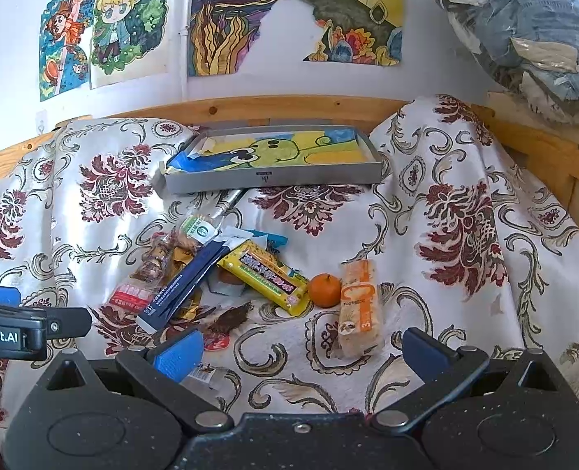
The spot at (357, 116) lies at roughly 639 mm from the camera.
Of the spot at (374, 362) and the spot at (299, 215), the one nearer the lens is the spot at (374, 362).
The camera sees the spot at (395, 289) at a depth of 289 mm.
